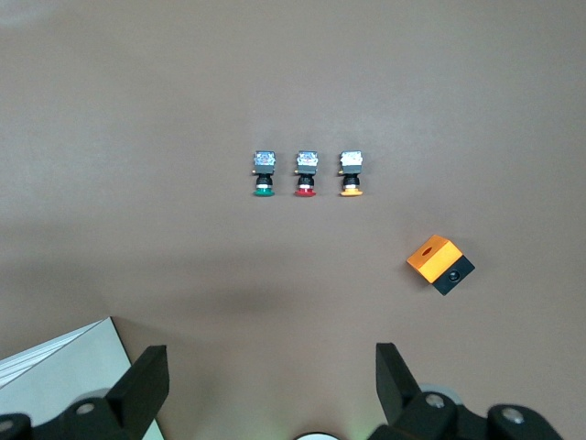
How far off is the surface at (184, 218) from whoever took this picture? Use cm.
around 67.1 cm
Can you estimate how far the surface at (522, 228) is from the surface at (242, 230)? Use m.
around 0.520 m
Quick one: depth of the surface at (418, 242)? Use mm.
around 659 mm
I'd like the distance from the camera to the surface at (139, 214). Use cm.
around 67.3 cm
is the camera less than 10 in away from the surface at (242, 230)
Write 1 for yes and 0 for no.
0
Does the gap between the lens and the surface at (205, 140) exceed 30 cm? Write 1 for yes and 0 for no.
1
